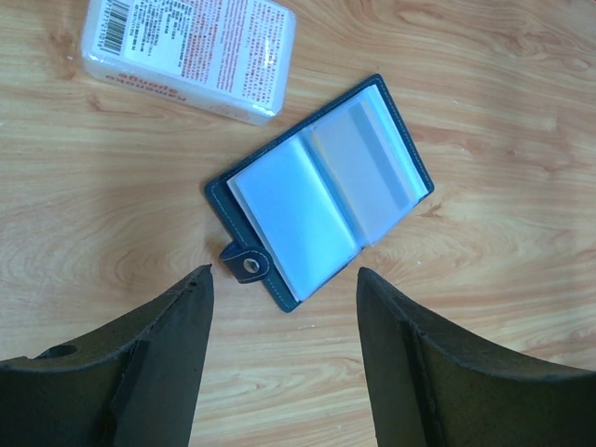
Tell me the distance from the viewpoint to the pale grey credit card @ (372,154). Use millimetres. about 290 mm
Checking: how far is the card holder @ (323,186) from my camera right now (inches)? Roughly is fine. about 11 in
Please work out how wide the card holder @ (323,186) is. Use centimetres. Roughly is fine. about 10 cm
